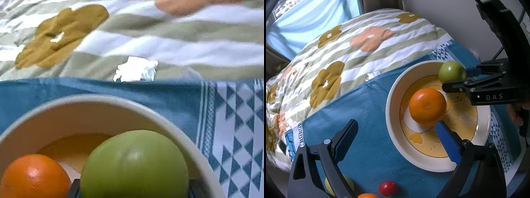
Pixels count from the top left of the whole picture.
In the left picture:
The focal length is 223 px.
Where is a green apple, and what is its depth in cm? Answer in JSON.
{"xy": [134, 182], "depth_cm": 8.5}
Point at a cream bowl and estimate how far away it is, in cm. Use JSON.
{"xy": [74, 110], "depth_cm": 15.9}
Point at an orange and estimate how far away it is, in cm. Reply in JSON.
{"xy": [34, 189], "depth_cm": 11.8}
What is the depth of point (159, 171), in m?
0.089
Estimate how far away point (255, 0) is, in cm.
43.1
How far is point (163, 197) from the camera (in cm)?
8.8
